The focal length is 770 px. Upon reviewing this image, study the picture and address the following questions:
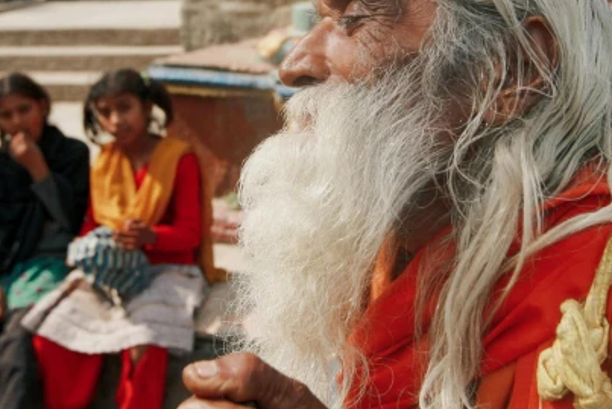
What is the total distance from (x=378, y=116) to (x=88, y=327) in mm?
2036

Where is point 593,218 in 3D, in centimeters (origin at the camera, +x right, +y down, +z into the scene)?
(39, 2, 105)

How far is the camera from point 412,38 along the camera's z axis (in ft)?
3.86

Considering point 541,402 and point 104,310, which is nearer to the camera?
point 541,402

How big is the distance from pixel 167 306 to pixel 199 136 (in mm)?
1064

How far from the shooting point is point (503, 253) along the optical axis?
3.65ft

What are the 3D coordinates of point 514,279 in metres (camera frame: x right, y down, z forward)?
(0.29, 0.10, 1.07)

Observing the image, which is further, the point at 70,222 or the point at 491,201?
the point at 70,222

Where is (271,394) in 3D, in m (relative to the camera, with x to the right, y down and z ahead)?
(-0.04, 0.21, 0.90)

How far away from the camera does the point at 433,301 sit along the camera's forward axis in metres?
1.19

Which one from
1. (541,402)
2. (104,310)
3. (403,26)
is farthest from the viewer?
(104,310)

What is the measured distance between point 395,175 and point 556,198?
0.79 feet

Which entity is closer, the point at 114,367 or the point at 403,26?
the point at 403,26

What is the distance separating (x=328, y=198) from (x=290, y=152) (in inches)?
4.4

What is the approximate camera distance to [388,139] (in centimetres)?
117

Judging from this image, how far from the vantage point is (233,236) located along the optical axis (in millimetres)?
3617

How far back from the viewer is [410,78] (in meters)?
1.18

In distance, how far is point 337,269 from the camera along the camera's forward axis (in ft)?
4.10

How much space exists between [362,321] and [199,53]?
2.93 metres

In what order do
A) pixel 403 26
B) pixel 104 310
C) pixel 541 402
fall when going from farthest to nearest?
1. pixel 104 310
2. pixel 403 26
3. pixel 541 402

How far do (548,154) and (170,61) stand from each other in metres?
2.89

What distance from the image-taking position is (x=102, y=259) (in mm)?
2842

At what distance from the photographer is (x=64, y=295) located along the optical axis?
9.64 ft
